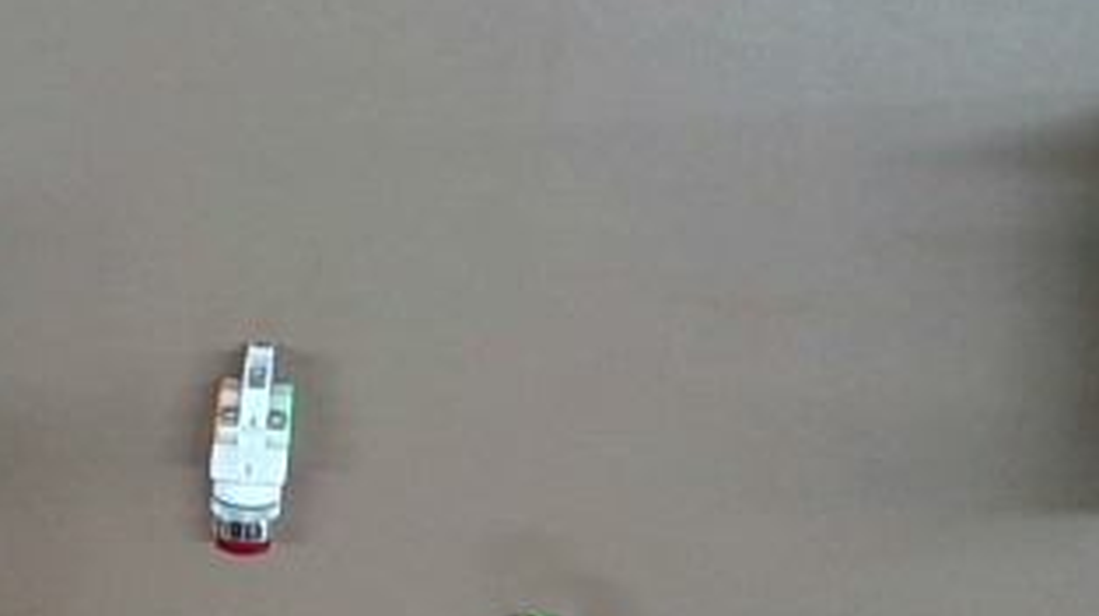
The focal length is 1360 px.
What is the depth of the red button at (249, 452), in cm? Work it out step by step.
True size ≈ 8.4 cm
Opposite edges: (238, 554), (262, 346)
Size in pixels = √((262 − 238)² + (554 − 346)²) = 209 px
Distance = focal length × true size / size in pixels = 1360 × 8.4 / 209 = 54.7 cm
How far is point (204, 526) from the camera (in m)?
0.577
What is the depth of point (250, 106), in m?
0.551
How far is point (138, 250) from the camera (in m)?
0.558
